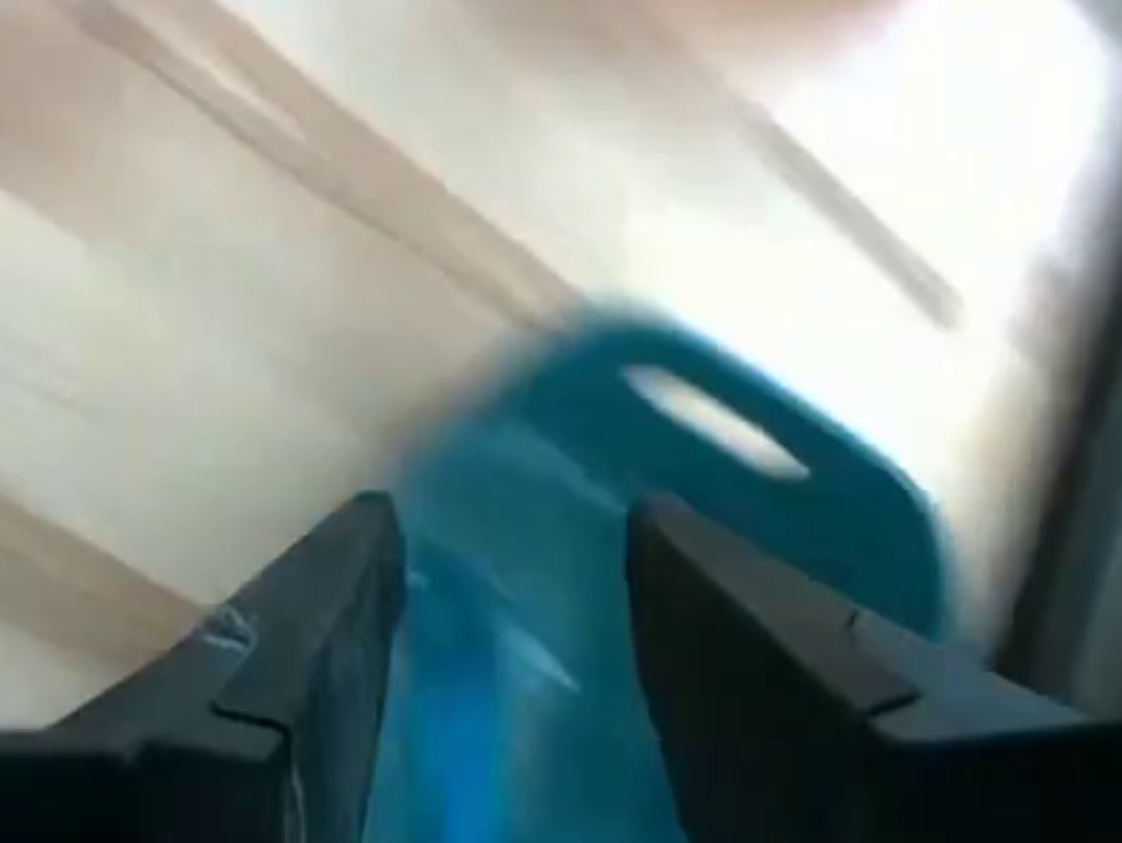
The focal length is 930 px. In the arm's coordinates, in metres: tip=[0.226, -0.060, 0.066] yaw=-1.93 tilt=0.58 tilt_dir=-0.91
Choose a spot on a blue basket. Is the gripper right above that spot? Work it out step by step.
Blue basket: at (522, 796)
Going straight down, the gripper lands at: (356, 520)
Error right in the picture ~ 0.033 m
Error up in the picture ~ -0.055 m
Picture right, in the arm's axes = (cos(yaw), sin(yaw)) = (cos(-1.93), sin(-1.93)) = (-0.352, -0.936)
Picture up, in the arm's axes = (-sin(yaw), cos(yaw)) = (0.936, -0.352)
Move = error right * picture right + error up * picture up = 0.033 * (-0.352, -0.936) + (-0.055) * (0.936, -0.352) = (-0.063, -0.012) m
Target = tip + move = (0.226, -0.060) + (-0.063, -0.012) = (0.163, -0.072) m
Distance to move = sqrt((-0.063)**2 + (-0.012)**2) = 0.064 m
Lined up (within 0.02 m)? 0.064 >= 0.02, so no
